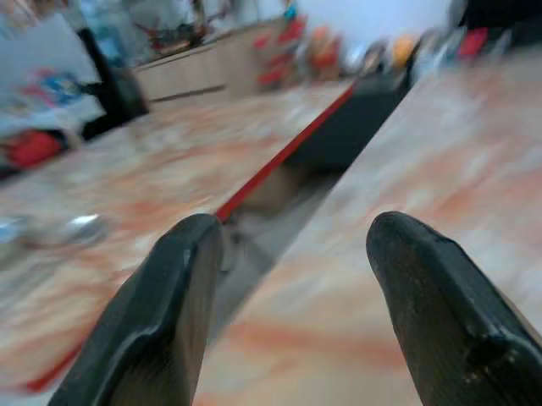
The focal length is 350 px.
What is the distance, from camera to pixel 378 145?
1.642 feet

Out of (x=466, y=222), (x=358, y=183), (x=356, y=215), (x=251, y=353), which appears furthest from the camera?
(x=358, y=183)

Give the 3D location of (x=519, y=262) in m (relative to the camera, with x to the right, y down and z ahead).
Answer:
(0.178, 0.042, 0.249)

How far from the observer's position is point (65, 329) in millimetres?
325

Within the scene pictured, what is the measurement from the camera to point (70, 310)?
346 mm

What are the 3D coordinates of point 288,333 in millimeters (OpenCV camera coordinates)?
(10, 93, 249)

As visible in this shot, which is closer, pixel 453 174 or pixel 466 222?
pixel 466 222

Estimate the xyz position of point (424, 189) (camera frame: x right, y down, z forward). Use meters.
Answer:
(0.160, -0.016, 0.367)

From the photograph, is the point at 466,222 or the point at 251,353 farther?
the point at 466,222

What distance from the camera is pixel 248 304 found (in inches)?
11.32

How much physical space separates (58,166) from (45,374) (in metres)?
0.761

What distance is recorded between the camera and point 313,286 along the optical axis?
0.286 metres

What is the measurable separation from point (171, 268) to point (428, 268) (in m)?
0.051

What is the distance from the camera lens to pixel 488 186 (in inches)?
13.56

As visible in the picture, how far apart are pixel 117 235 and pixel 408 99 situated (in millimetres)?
591

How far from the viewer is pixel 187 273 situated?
2.59 inches

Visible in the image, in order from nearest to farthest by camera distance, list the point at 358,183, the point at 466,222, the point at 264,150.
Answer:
the point at 466,222 → the point at 358,183 → the point at 264,150

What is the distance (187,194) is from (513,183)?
41.0 cm

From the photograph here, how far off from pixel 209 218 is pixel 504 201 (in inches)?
12.72

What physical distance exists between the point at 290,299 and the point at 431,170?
0.783ft

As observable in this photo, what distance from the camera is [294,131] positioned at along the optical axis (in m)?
0.704

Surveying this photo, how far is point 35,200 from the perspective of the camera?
2.553ft
